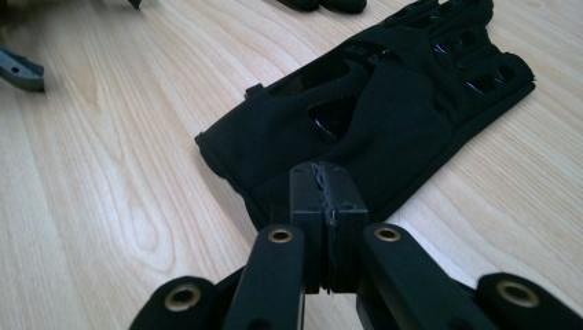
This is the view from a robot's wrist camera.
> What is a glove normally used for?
Covering and protecting a hand
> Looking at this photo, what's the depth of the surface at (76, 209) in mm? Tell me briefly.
Somewhere near 144 mm.
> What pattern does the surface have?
It has a light wood grain pattern with long streaks.
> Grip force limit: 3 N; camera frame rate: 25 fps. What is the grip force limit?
The grip force limit is 3 N.
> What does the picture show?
A black gripper with closed jaws is in front of a black glove lying on a light wood-grain surface.
